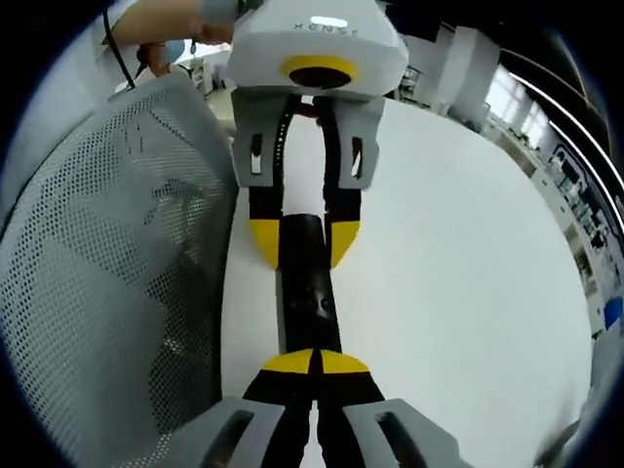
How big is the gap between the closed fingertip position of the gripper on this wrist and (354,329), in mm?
42

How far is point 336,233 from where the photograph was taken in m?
0.163

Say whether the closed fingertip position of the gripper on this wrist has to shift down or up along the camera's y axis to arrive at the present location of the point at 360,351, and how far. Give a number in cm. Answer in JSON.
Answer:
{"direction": "down", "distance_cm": 3.0}

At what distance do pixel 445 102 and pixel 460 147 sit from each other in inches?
77.37

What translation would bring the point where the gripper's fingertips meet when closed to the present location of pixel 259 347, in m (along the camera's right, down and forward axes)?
(-0.053, 0.024, 0.017)

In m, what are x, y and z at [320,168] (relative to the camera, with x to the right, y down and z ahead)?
(0.010, -0.106, 0.260)

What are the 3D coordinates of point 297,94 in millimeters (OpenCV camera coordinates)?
(-9, -95, 101)

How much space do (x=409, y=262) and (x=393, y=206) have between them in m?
0.078

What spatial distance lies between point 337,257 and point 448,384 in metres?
0.171

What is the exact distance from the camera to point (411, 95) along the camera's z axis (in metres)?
1.840

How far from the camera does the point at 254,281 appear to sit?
0.568ft

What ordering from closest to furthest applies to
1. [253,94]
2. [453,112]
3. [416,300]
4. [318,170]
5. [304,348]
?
[253,94] < [304,348] < [416,300] < [318,170] < [453,112]

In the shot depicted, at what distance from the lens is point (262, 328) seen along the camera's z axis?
153 mm

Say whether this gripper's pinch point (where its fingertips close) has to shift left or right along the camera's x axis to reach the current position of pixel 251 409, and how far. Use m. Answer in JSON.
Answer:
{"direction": "left", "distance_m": 0.031}

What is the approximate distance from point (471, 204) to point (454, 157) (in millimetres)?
166

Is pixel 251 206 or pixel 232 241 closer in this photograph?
pixel 251 206

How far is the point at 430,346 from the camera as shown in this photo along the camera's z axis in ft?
0.505

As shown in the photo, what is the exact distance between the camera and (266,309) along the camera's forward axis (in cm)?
16.2

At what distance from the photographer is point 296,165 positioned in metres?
0.259

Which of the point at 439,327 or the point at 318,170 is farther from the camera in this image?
the point at 318,170

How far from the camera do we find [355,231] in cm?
16.2

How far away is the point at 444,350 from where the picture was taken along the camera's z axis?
15.2 centimetres

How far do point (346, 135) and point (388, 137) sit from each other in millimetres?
290

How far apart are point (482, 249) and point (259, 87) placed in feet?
1.049

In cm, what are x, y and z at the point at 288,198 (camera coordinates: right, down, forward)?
(-2.8, -5.5, 22.6)

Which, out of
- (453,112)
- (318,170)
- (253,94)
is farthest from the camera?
(453,112)
